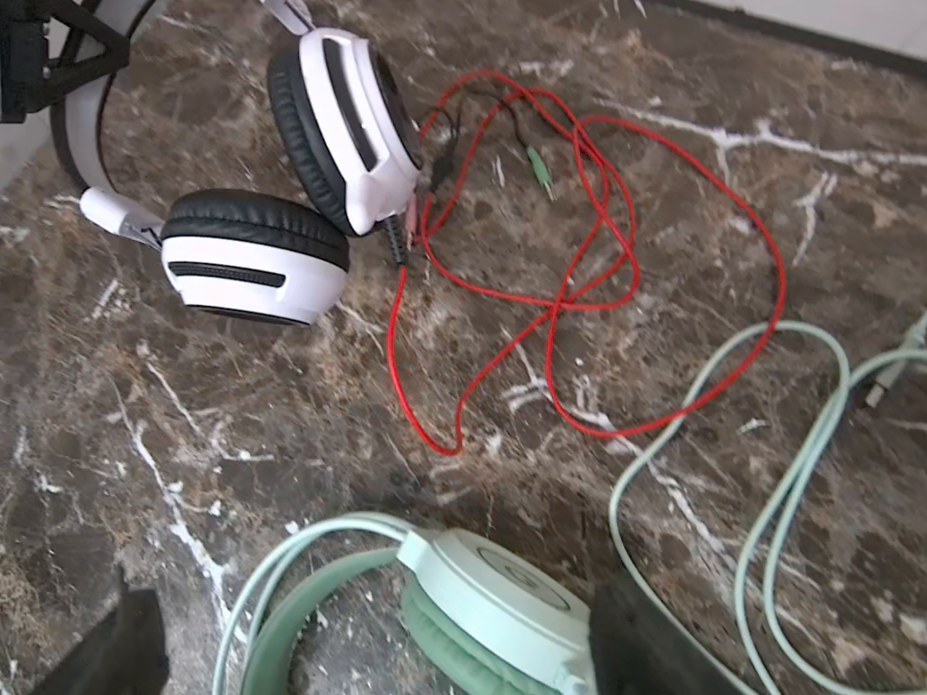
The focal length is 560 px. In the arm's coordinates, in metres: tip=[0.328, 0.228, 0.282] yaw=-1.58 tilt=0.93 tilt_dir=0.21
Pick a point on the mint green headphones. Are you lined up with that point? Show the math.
Mint green headphones: at (495, 621)
Spot straight below the gripper: (485, 581)
Error right in the picture ≈ 0.003 m
Error up in the picture ≈ -0.014 m
Picture right, in the arm's axes = (cos(yaw), sin(yaw)) = (cos(-1.58), sin(-1.58)) = (-0.009, -1.000)
Picture up, in the arm's axes = (-sin(yaw), cos(yaw)) = (1.000, -0.009)
Move = error right * picture right + error up * picture up = 0.003 * (-0.009, -1.000) + (-0.014) * (1.000, -0.009) = (-0.014, -0.003) m
Goal = tip + move = (0.328, 0.228) + (-0.014, -0.003) = (0.314, 0.225) m
Length of the move = sqrt((-0.014)^2 + (-0.003)^2) = 0.014 m
Lined up (within 0.02 m)? 0.014 < 0.02, so yes
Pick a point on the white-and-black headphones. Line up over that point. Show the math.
White-and-black headphones: at (252, 252)
Spot straight below the gripper: (485, 581)
Error right in the picture ≈ -0.085 m
Error up in the picture ≈ 0.127 m
Picture right, in the arm's axes = (cos(yaw), sin(yaw)) = (cos(-1.58), sin(-1.58)) = (-0.009, -1.000)
Picture up, in the arm's axes = (-sin(yaw), cos(yaw)) = (1.000, -0.009)
Move = error right * picture right + error up * picture up = -0.085 * (-0.009, -1.000) + 0.127 * (1.000, -0.009) = (0.128, 0.084) m
Goal = tip + move = (0.328, 0.228) + (0.128, 0.084) = (0.456, 0.312) m
Length of the move = sqrt(0.128^2 + 0.084^2) = 0.153 m
Already lined up (within 0.02 m)? 0.153 >= 0.02, so no
